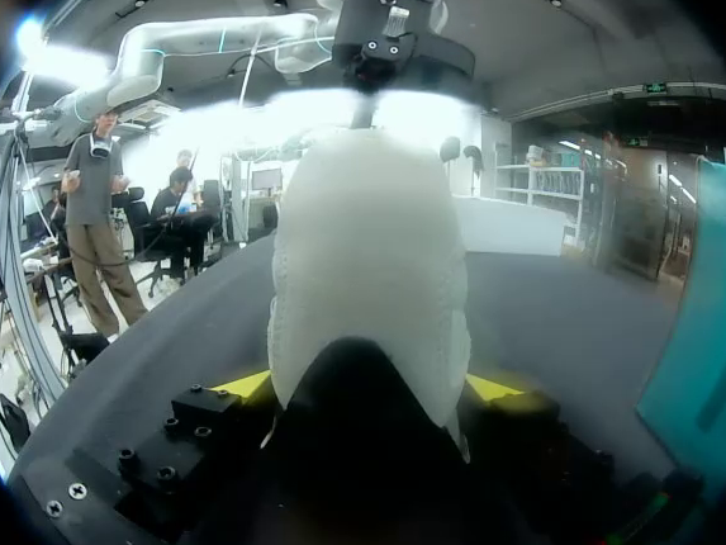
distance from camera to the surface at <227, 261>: 0.394 m
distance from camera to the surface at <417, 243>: 0.077 m
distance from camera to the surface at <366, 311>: 0.076 m
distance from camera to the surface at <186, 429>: 0.058 m
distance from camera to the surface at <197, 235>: 1.928 m
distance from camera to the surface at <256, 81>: 3.640 m
